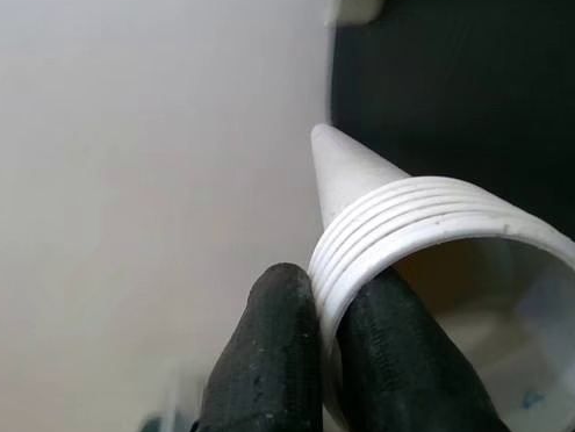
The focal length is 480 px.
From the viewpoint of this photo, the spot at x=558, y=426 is 86 mm away.
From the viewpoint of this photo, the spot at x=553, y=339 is 88 mm away.
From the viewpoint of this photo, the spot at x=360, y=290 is 73 mm away.
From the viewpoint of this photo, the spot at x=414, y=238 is 76 mm away.
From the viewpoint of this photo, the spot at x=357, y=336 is 72 mm away.
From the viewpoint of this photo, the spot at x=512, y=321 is 102 mm away.
